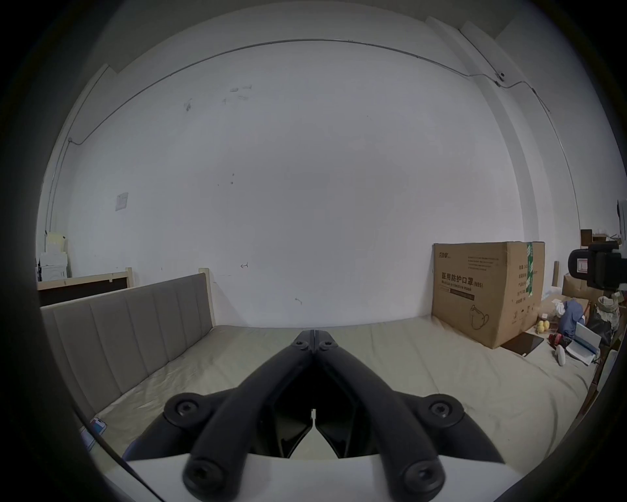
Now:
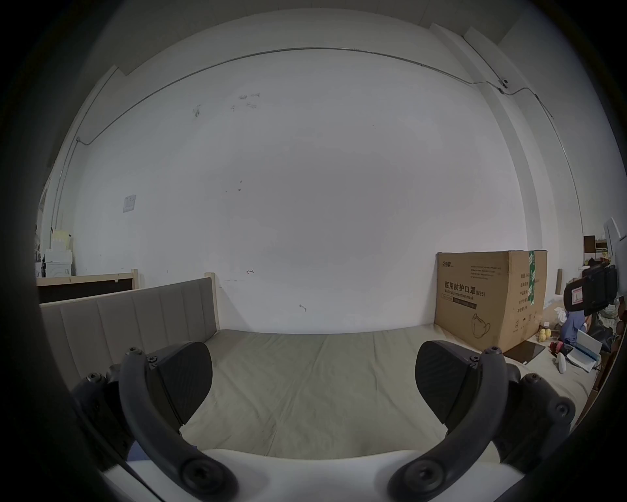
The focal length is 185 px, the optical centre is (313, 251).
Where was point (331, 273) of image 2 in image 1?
[326, 266]
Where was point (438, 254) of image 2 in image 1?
[434, 245]
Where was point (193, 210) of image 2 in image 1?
[186, 205]
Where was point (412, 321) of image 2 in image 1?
[409, 313]
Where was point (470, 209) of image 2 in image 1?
[466, 199]
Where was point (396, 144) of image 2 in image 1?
[391, 135]
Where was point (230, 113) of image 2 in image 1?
[221, 106]
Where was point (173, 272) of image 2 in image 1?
[167, 269]
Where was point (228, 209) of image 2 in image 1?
[220, 203]
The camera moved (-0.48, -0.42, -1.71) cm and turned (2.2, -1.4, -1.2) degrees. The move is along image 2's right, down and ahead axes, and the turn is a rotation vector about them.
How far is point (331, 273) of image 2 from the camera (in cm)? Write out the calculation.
In image 1: (326, 266)
Lens distortion: small
With the camera's turn undone = (326, 266) rotated by (-2.2, 1.4, 1.2) degrees = (330, 274)
Shift in x = 330 - 331 = -1 px, too small to triangulate
Depth by eye ≈ 110.5 cm
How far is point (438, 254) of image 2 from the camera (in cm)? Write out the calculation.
In image 1: (434, 245)
Lens distortion: too large to triangulate
Depth by eye ≈ 108.5 cm
